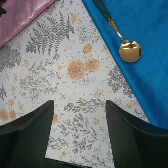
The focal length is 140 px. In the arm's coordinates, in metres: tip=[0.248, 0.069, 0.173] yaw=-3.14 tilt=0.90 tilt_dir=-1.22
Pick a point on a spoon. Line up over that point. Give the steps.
Spoon: pixel (129, 51)
Where the gripper would land: (110, 91)
Error right in the image: about 0.038 m
Error up in the image: about 0.079 m
Image right, in the arm's axes = (cos(yaw), sin(yaw)) = (cos(-3.14), sin(-3.14)) = (-1.000, -0.002)
Image up, in the arm's axes = (-sin(yaw), cos(yaw)) = (0.002, -1.000)
Move = error right * image right + error up * image up = 0.038 * (-1.000, -0.002) + 0.079 * (0.002, -1.000) = (-0.038, -0.079) m
Target = tip + move = (0.248, 0.069) + (-0.038, -0.079) = (0.210, -0.010) m
Distance to move = sqrt((-0.038)^2 + (-0.079)^2) = 0.088 m
Lined up before moving (within 0.02 m)? 0.088 >= 0.02, so no
